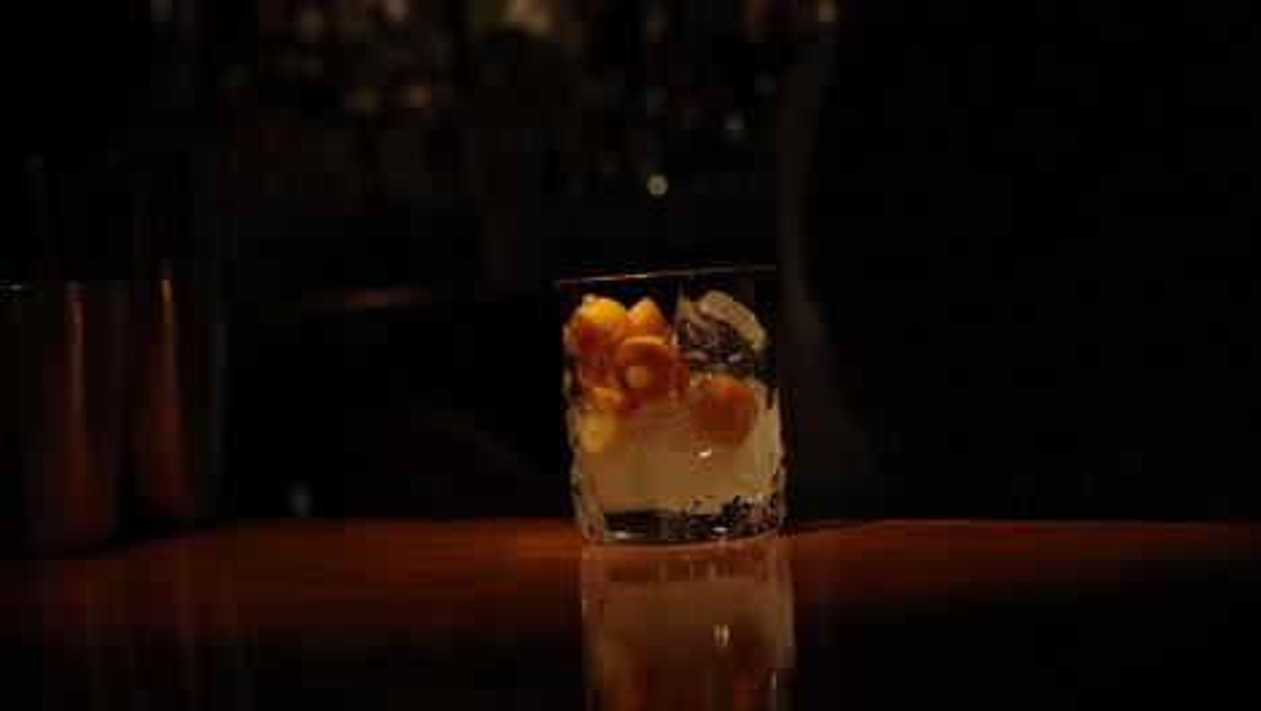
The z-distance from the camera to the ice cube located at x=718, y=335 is 42.6in.
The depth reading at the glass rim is 42.5in.
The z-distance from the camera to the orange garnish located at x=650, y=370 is 41.9in.
